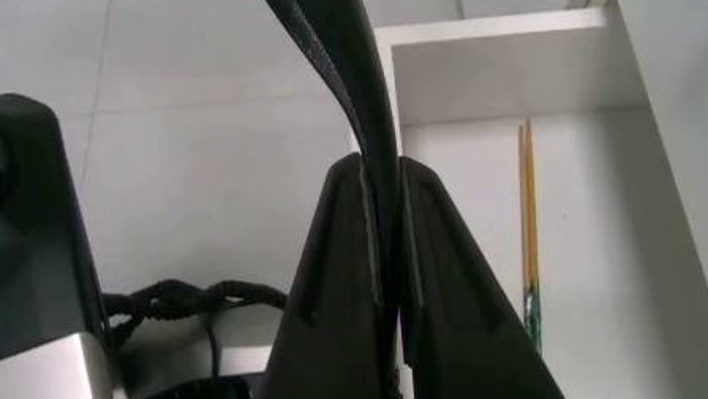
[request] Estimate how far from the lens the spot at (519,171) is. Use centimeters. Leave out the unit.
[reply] 51.3
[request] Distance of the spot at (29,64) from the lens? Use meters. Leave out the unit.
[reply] 1.089
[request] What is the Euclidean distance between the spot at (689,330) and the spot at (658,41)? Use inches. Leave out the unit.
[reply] 10.5
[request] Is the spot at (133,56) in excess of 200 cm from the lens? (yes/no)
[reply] no
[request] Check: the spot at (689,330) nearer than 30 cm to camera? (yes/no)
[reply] no
